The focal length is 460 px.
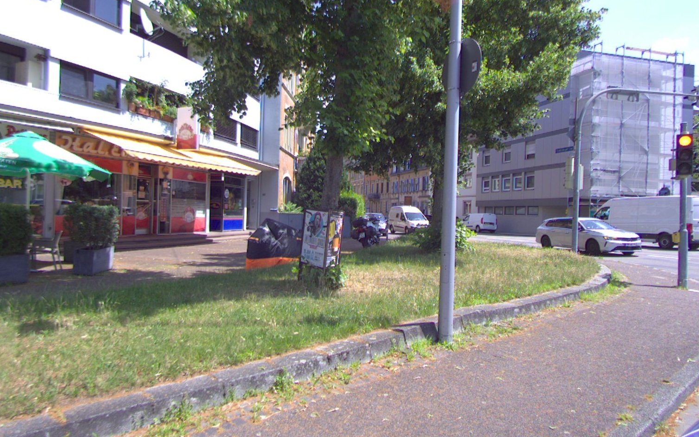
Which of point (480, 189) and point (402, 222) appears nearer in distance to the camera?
point (402, 222)

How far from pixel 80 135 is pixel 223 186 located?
7.89m

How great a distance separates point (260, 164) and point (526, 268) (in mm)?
16347

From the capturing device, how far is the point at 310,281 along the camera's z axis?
23.3 feet

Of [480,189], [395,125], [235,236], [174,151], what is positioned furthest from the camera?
[480,189]

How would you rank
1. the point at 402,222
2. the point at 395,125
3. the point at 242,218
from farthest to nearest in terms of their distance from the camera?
the point at 402,222
the point at 242,218
the point at 395,125

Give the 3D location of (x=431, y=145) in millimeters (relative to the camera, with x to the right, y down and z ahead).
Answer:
(1861, -1598, 10599)

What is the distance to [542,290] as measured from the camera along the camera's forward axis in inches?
289

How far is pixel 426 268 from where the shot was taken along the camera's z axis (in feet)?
30.4

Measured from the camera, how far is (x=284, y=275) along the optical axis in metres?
7.68

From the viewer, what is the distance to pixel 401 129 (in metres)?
11.8

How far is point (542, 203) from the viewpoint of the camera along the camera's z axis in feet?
138

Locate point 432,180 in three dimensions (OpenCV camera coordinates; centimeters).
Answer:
(239, -106, 1348)

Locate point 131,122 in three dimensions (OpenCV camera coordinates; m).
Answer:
(-7.59, -3.22, 15.59)

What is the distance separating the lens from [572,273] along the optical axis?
867cm

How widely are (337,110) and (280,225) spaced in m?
4.05

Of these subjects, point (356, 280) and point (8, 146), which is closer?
point (356, 280)

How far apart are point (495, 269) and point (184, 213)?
13.3m

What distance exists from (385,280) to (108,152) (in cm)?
1151

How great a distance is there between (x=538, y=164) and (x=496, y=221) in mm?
6269

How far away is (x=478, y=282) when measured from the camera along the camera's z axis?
729 cm

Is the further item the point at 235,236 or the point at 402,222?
the point at 402,222

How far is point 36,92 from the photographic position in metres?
12.6
